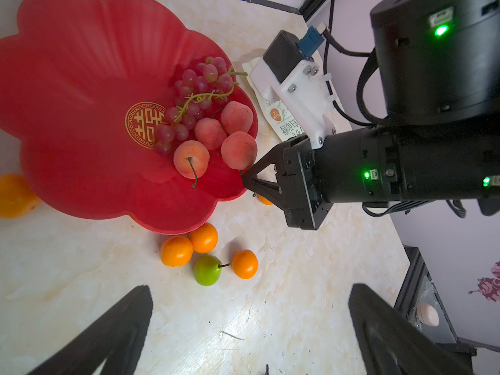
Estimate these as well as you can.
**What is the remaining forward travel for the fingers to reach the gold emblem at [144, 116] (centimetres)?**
20.2 centimetres

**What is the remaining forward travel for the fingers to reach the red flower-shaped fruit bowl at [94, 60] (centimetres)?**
19.7 centimetres

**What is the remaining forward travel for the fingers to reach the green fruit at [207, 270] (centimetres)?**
10.3 centimetres

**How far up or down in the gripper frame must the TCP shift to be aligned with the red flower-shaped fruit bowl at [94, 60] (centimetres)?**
up by 9.3 centimetres

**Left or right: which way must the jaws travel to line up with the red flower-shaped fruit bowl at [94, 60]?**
left

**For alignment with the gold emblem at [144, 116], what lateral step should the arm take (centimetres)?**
left by 12.5 centimetres

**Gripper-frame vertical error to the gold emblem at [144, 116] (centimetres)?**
up by 3.6 centimetres

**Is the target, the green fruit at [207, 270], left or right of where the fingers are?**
left

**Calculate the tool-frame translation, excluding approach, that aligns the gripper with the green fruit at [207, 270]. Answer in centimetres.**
left by 4.4 centimetres / down by 9.9 centimetres

